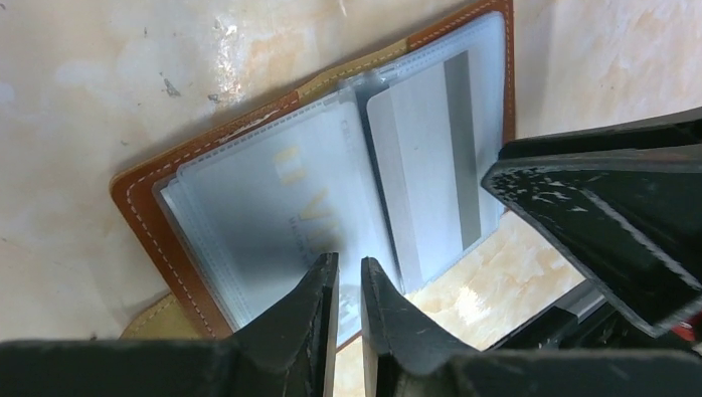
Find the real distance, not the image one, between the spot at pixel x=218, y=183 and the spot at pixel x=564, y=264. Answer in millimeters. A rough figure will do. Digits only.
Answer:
253
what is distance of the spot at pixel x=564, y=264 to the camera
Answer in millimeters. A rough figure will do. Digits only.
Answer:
291
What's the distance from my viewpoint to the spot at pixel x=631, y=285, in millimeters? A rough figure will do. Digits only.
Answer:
157
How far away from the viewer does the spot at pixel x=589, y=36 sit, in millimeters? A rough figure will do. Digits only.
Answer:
222
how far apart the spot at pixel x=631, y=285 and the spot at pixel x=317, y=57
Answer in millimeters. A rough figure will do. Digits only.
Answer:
137
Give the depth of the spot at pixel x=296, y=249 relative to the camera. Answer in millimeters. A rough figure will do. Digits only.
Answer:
145
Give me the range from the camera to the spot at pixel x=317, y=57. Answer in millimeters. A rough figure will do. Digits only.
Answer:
135
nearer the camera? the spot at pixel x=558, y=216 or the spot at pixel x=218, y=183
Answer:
spot at pixel x=218, y=183
